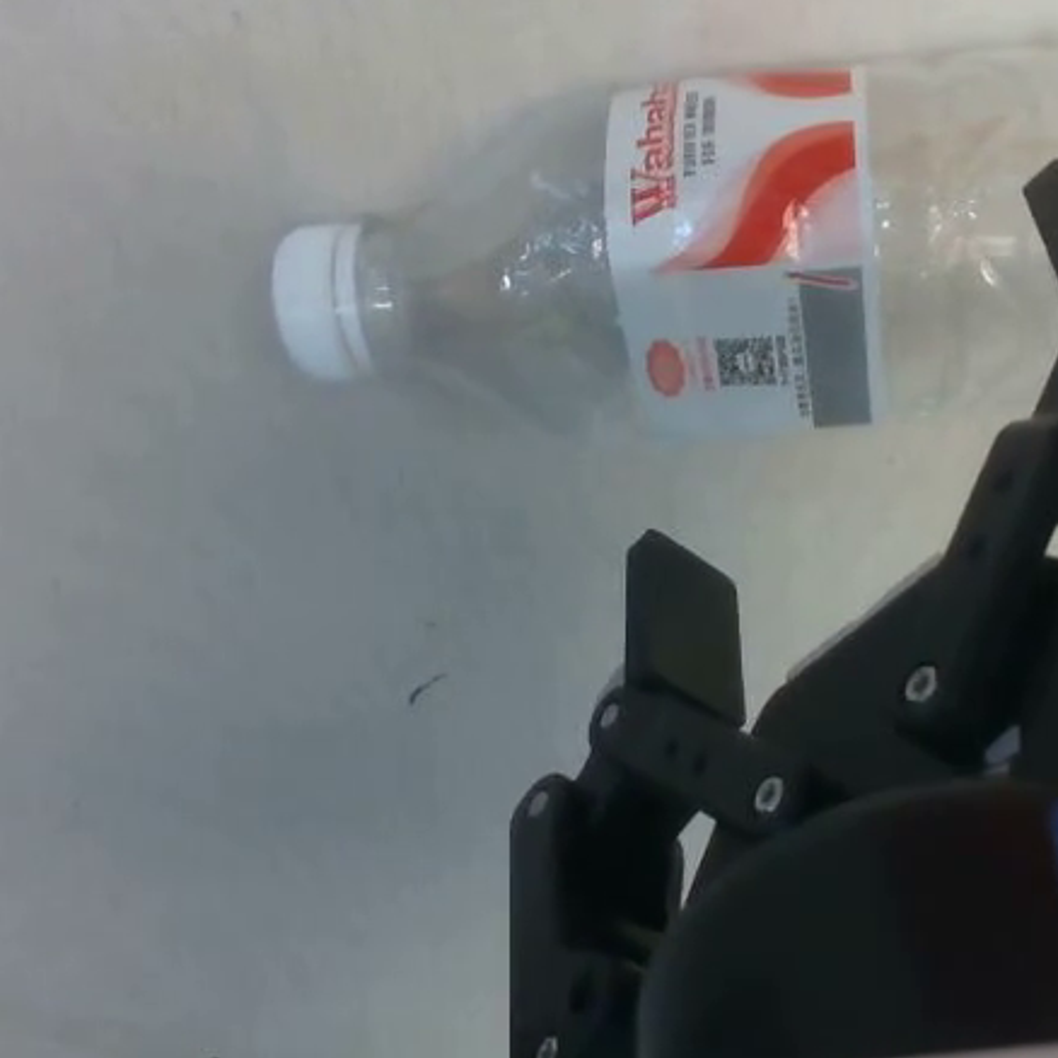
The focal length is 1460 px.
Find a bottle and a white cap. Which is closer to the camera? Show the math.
Bottle: at (793, 250), depth: about 26.4 cm
White cap: at (315, 305), depth: about 29.5 cm
Depths: 26.4 < 29.5
Closer to the camera: bottle
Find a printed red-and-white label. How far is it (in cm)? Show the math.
Location: (740, 177)
Edge pixels: (729, 75), (754, 434)
Apparent size = sqrt((754 - 729)^2 + (434 - 75)^2) = 360 px
Physical size: about 6.8 cm
Depth = focal length * physical size / apparent size = 1460 * 6.8 / 360 = 27.6 cm
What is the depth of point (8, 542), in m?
0.38
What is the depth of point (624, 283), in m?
0.27
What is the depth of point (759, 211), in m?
0.26
